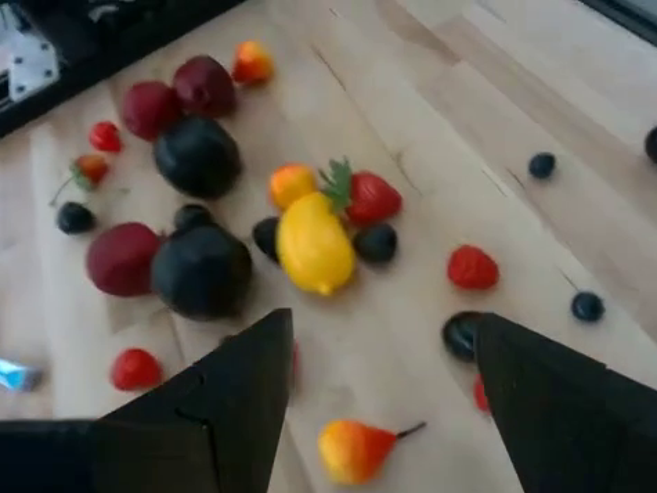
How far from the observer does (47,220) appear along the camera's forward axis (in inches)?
14.28

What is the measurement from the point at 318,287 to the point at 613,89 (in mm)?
220

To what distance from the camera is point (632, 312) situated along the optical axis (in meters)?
0.208

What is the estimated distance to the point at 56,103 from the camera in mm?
437

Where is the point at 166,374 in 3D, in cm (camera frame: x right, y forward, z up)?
(-9.6, 26.7, -7.6)

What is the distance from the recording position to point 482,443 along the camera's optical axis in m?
0.200

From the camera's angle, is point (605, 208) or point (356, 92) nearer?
point (605, 208)

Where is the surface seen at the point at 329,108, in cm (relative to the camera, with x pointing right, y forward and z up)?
(0.1, 33.6, 10.3)

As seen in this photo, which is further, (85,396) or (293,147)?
(293,147)

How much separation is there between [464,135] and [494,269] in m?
0.103

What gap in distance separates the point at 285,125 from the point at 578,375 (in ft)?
0.991

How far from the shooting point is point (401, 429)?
8.38 inches

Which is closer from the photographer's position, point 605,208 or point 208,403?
point 208,403

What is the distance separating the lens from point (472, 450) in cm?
20.0

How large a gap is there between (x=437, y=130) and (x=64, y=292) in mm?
282

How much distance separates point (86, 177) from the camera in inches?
14.24

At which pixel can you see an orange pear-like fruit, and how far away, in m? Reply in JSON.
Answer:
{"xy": [354, 447], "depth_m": 0.194}

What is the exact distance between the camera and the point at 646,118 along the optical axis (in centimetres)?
25.5
